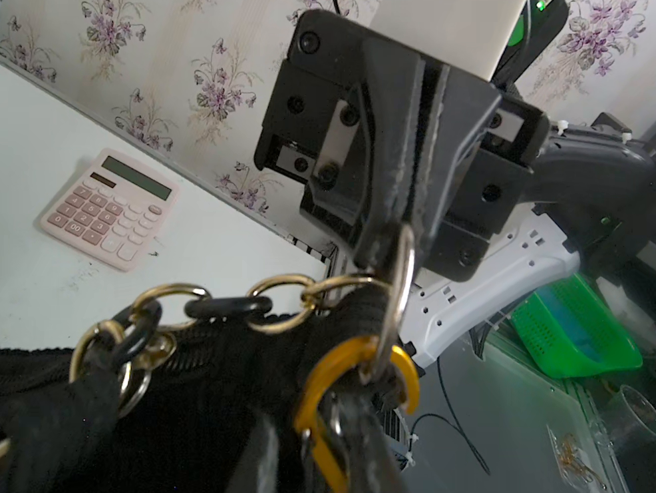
The real-world width of the pink calculator is close to 12.3cm.
